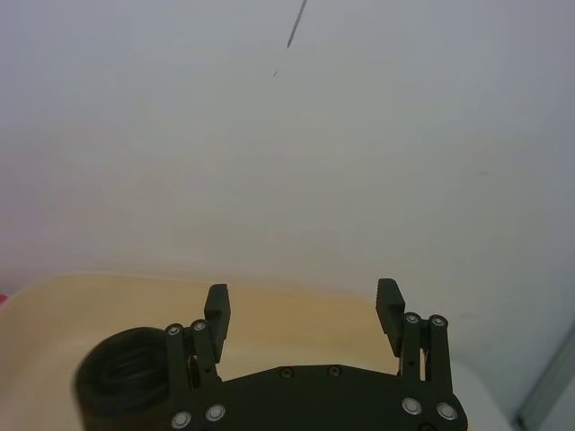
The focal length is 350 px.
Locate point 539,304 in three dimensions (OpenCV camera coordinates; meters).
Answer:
(0.275, 0.098, 0.384)

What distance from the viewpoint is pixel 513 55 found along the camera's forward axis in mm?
287

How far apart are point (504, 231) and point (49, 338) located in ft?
1.467

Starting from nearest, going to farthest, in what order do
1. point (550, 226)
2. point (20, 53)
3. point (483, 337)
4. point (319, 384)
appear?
point (319, 384) → point (20, 53) → point (550, 226) → point (483, 337)

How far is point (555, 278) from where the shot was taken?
0.370m

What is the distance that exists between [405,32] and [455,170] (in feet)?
0.427

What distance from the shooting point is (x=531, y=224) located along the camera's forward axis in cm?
34.7

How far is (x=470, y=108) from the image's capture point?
0.306 meters

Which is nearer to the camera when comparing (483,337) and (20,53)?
(20,53)

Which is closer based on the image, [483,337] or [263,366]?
[263,366]

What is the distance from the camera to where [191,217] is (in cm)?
36.9

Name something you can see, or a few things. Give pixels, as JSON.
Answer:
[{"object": "roll", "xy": [125, 382]}]

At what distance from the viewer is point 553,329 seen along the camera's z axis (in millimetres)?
398

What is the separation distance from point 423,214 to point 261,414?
289 millimetres

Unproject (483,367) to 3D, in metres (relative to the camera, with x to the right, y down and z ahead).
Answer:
(0.239, 0.187, 0.430)

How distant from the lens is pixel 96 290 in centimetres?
33.2

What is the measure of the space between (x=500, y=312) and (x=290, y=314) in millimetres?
238

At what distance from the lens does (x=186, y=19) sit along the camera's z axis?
0.949 ft
